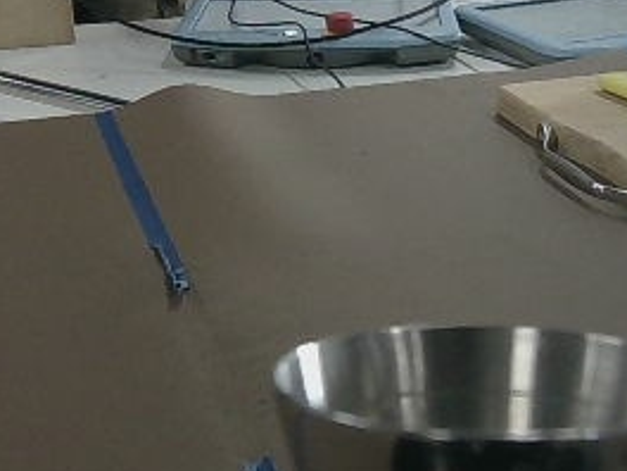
camera to the surface at x=100, y=60 distance pls
Answer in cm. About 115.4 cm.
camera to the surface at x=412, y=231 distance pls
Answer in cm. About 48.2 cm.
camera to the surface at x=122, y=262 distance pls
Answer in cm. About 46.2 cm.
camera to the surface at x=547, y=198 distance pls
Answer in cm. About 51.3 cm.
